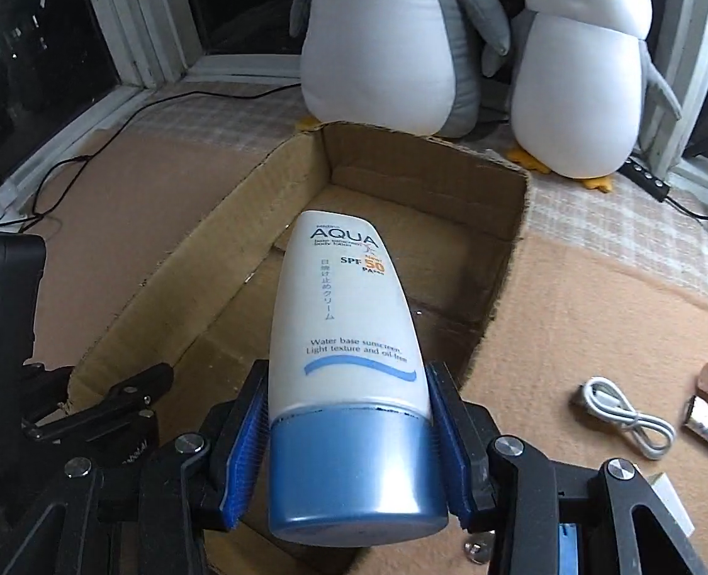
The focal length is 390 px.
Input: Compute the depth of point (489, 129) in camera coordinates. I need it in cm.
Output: 36.3 centimeters, roughly.
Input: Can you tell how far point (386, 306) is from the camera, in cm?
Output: Roughly 11.4 centimeters.
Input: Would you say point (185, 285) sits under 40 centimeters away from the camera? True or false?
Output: true
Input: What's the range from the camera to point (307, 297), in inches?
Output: It's roughly 4.4 inches from the lens.
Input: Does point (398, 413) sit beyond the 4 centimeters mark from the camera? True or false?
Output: true
